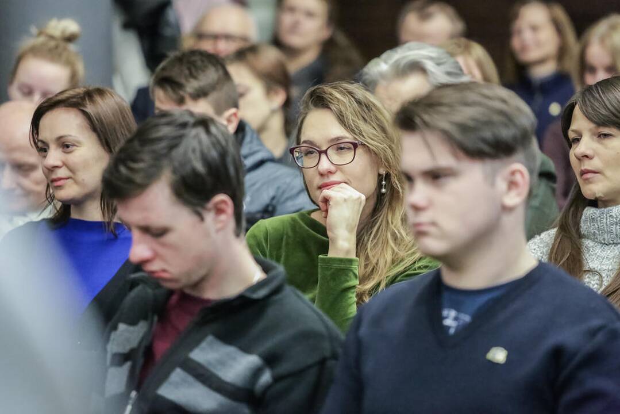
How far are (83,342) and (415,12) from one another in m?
6.73

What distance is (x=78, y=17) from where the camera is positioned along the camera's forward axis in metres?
8.94

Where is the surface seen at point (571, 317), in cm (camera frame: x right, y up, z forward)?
(46, -19, 344)

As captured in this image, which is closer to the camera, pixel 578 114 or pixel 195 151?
pixel 195 151

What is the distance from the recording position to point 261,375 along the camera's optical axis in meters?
3.66

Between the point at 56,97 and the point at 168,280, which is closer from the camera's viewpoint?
the point at 168,280

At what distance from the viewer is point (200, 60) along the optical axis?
7539 mm

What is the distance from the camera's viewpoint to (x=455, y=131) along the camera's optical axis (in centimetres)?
347

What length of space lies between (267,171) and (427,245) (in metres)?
4.28

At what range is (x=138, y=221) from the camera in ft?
12.2

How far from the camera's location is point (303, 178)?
5.68m

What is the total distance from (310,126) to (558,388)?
231 cm

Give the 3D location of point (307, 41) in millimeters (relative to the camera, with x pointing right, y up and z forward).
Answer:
(-17, 984, 11586)

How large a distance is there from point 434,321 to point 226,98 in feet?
13.0

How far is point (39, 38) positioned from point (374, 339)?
4.91m

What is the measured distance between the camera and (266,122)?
911 centimetres

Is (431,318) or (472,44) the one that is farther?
(472,44)

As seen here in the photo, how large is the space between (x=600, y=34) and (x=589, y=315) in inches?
229

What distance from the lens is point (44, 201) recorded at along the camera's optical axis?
270 inches

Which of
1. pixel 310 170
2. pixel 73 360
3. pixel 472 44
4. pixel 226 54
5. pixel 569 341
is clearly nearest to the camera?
pixel 569 341

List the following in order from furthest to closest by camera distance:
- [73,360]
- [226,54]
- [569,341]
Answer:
[226,54], [73,360], [569,341]

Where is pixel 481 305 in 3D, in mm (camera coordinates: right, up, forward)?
(314, -179, 3564)

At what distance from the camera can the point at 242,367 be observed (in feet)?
12.0
